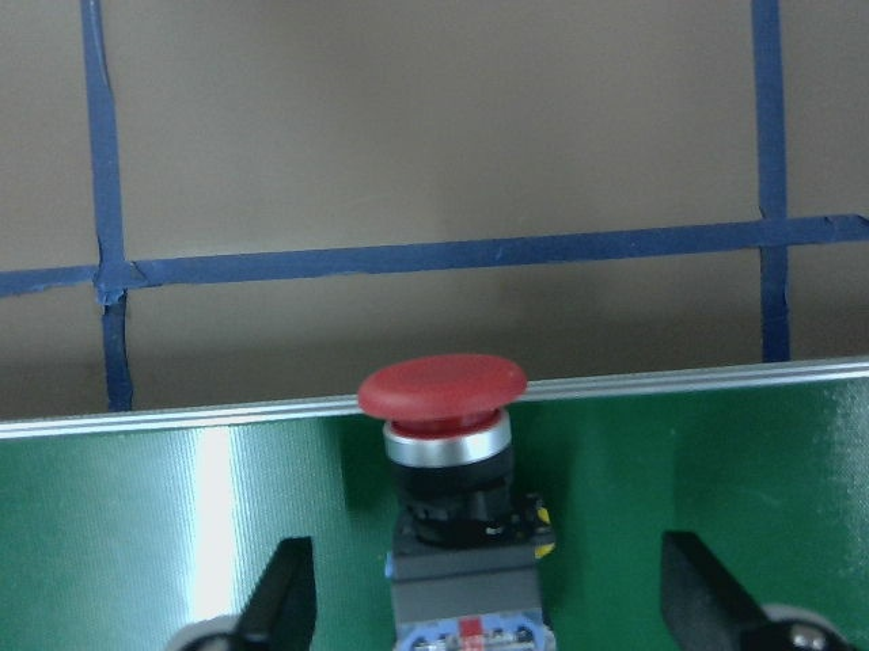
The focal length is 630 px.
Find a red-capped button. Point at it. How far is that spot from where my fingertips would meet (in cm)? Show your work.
Where the fingertips would meet: at (483, 552), depth ≈ 16.0 cm
Red-capped button: at (443, 408), depth ≈ 14.3 cm
Ahead = object depth - fingertip depth = 14.3 - 16.0 = -1.7 cm
Right of the fingertips ≈ -1.0 cm
Down from the fingertips ≈ -3.9 cm
Total distance = sqrt(ahead^2 + right^2 + down^2) = sqrt((-1.7)^2 + (-1.0)^2 + (-3.9)^2) = 4.4 cm
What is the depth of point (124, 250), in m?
0.24
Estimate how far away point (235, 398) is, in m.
0.24
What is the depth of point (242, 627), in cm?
11.1
